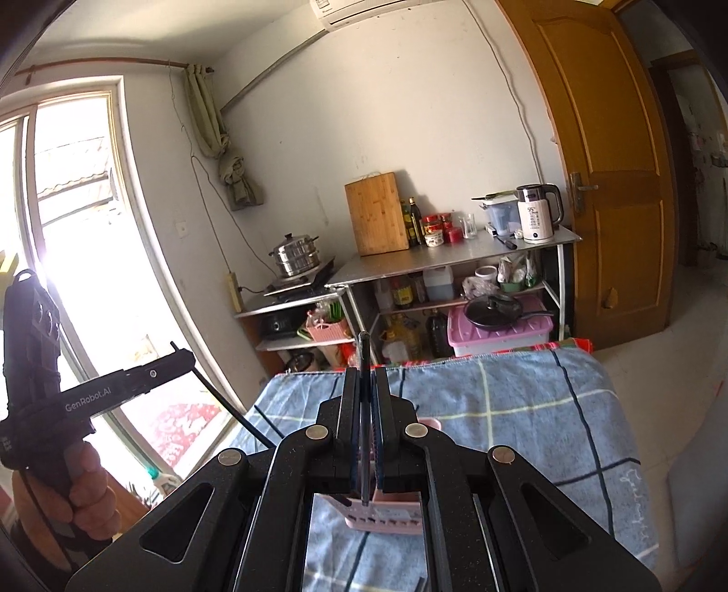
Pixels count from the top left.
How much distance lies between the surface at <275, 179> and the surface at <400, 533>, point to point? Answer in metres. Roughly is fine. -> 1.9
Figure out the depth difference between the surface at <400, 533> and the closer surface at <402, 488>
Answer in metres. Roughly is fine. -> 0.2
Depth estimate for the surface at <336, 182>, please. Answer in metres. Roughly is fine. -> 1.6
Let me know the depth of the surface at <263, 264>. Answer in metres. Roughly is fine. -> 1.8
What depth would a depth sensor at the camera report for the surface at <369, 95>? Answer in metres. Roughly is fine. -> 1.3
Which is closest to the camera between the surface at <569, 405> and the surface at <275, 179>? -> surface at <569, 405>
